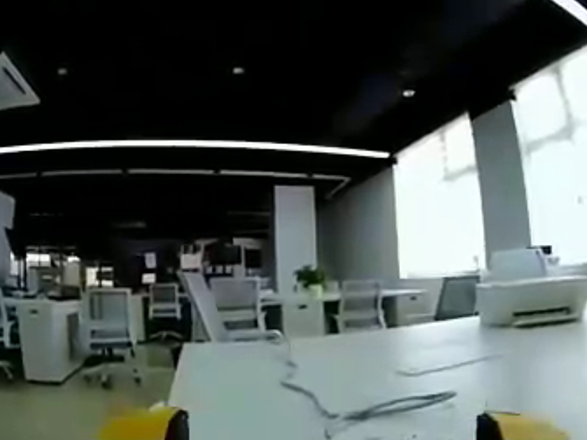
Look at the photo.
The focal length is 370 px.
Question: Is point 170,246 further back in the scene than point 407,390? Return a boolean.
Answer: True

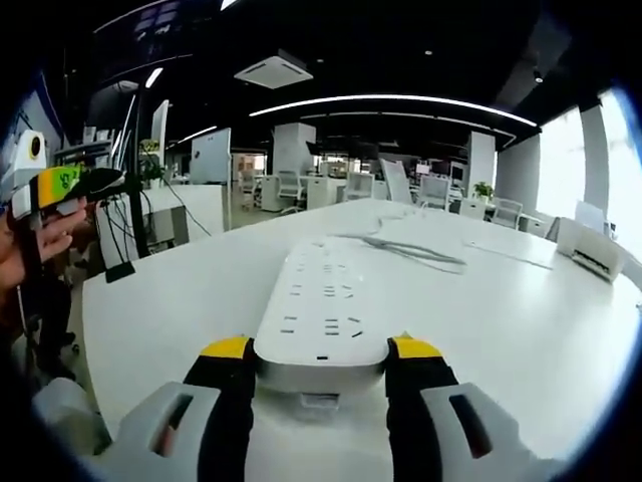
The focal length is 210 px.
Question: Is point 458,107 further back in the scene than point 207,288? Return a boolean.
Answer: True

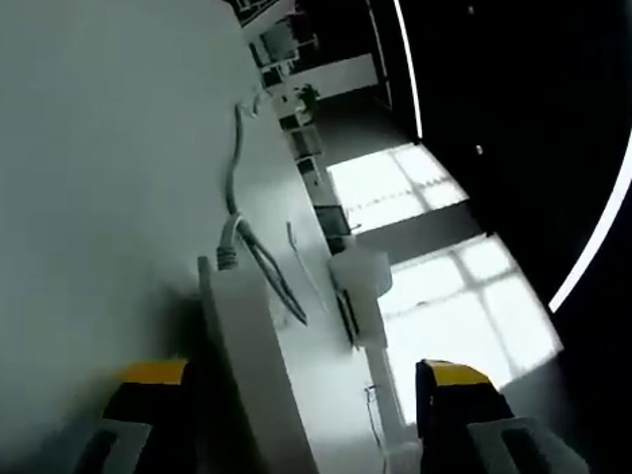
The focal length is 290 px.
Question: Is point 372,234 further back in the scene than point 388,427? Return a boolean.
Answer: True

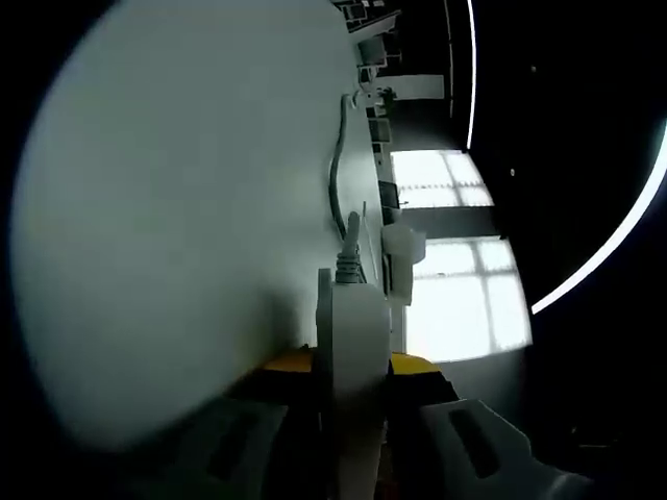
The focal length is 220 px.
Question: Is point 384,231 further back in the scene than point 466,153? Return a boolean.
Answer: False

